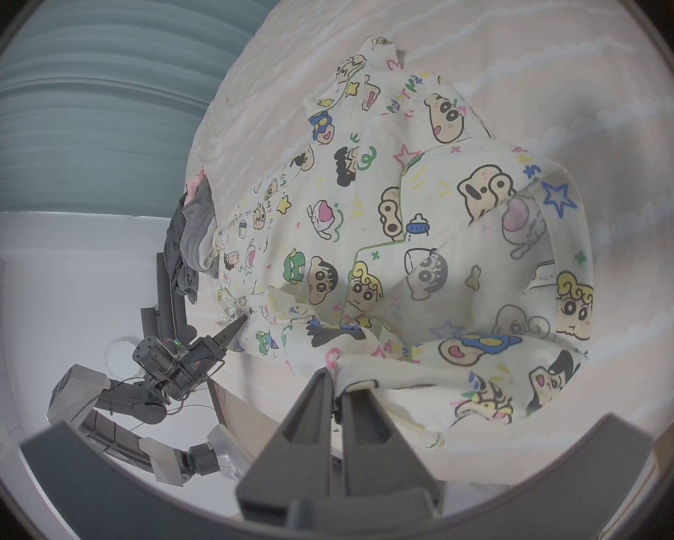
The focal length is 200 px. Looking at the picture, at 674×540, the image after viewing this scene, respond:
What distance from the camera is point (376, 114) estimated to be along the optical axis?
13.8cm

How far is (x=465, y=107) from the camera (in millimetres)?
113

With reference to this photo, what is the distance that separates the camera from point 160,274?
1798mm

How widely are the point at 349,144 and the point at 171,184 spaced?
7.357 ft

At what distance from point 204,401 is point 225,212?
273.9 cm

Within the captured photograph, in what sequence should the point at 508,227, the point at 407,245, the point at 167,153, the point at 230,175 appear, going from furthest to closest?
the point at 167,153, the point at 230,175, the point at 407,245, the point at 508,227

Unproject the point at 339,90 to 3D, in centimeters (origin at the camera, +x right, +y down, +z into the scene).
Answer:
(0.5, -22.8, 19.7)

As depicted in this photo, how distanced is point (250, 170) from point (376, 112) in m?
0.311

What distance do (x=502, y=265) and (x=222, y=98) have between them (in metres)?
1.132

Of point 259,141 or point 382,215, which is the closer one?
point 382,215

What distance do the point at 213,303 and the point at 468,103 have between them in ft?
2.228

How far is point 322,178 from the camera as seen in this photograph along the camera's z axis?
0.217 meters

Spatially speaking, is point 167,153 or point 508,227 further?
point 167,153

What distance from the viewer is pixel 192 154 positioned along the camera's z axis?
97.0cm

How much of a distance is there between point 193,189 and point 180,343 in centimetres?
57.6

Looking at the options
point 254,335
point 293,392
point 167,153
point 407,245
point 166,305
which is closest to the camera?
point 407,245

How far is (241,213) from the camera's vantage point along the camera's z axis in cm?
35.4

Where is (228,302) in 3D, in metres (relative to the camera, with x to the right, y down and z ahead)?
(-0.241, 0.073, 0.403)

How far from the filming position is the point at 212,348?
30.6cm

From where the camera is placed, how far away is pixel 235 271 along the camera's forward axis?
15.35 inches

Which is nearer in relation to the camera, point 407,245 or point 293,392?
point 407,245

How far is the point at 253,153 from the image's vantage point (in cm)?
35.3

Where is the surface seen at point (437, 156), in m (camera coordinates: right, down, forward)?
(0.078, -0.086, 0.129)
